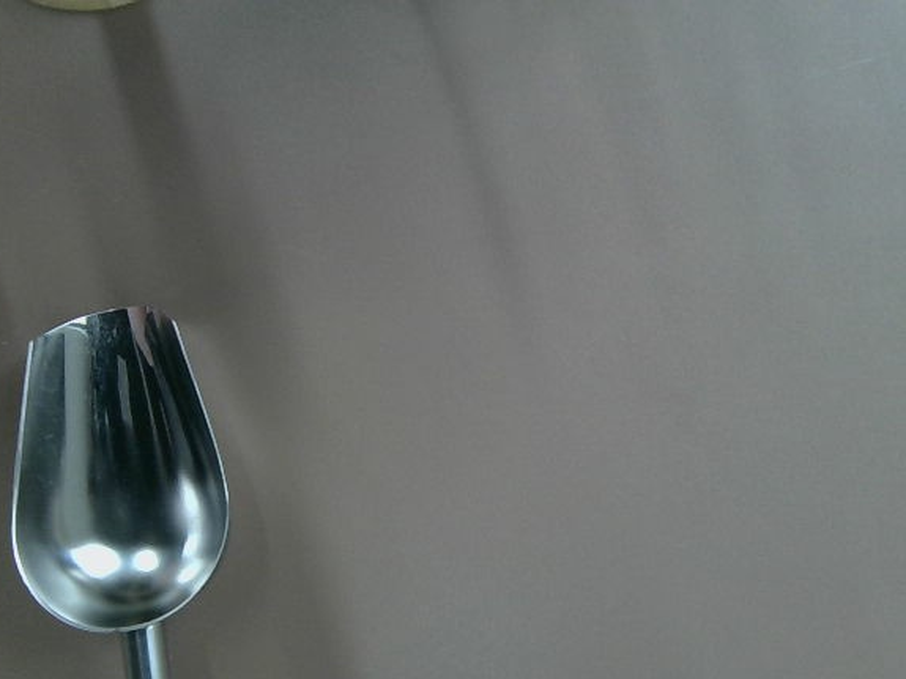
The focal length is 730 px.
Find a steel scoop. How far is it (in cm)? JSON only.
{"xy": [120, 487], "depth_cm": 33.6}
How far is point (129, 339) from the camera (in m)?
0.35
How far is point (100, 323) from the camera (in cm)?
35.4
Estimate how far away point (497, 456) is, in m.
0.37
